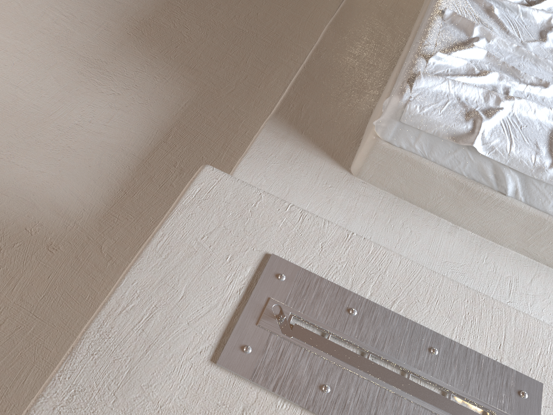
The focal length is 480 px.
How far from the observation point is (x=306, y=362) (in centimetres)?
105

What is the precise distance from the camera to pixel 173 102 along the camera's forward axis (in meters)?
2.19

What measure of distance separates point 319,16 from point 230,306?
2.16 m

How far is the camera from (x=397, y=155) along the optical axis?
170 centimetres

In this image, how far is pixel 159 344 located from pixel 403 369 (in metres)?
0.55

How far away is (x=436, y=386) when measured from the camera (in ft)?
3.54

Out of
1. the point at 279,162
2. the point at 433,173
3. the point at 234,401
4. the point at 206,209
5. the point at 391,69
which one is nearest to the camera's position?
the point at 234,401

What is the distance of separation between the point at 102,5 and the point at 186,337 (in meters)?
2.06

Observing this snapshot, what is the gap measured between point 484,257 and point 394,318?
0.80 metres

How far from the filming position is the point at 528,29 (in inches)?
75.1

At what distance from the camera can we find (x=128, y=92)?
2.17 meters

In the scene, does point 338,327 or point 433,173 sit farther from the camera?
point 433,173

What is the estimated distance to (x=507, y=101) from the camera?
62.4 inches

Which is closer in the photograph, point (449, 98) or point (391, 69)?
point (449, 98)

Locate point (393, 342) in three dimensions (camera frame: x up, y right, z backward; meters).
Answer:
(-0.32, 0.27, -1.12)

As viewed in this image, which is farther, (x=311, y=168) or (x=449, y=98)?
(x=311, y=168)

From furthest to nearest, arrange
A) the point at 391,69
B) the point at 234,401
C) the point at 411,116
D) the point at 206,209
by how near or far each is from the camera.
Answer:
the point at 391,69, the point at 411,116, the point at 206,209, the point at 234,401

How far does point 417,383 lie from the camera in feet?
3.55

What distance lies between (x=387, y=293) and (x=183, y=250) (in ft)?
1.68

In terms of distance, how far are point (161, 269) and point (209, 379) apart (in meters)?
0.27

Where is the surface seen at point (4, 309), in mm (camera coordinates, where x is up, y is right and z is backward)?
(-334, -883, -1556)

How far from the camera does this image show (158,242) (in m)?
1.15

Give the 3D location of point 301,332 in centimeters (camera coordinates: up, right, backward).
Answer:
(-28, 6, -108)
